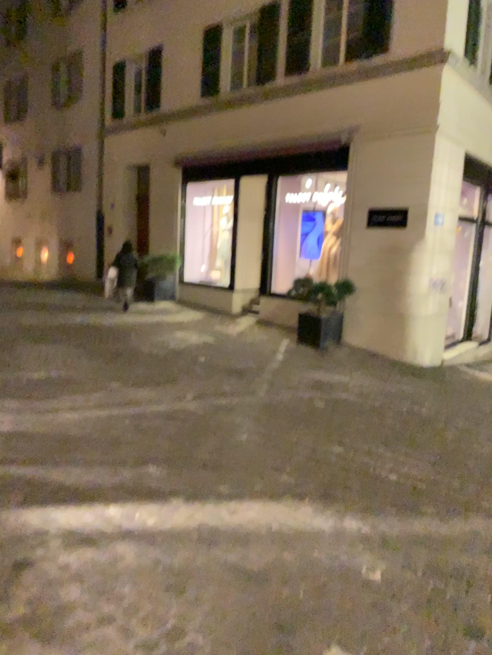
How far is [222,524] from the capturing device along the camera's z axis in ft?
9.34

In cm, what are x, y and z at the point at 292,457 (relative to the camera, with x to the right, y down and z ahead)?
(35, 104, 411)

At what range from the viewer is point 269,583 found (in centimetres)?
233

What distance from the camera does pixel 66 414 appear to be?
446 centimetres

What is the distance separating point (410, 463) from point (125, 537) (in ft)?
8.44

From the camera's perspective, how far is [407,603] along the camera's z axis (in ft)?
7.58

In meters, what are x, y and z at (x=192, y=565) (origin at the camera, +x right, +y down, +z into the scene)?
(-0.23, 1.08, 2.41)

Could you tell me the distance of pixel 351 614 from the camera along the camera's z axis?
2189mm

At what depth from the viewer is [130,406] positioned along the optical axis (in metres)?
4.86

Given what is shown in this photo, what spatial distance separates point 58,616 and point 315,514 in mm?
1574

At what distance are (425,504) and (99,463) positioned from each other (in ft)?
6.92

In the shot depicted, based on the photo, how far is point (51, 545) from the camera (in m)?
2.47

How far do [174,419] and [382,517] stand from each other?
2.04 meters

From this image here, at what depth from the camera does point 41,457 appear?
3.51 metres

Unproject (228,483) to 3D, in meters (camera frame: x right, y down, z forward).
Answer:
(-0.11, 1.03, 3.44)

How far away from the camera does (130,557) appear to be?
7.95 feet
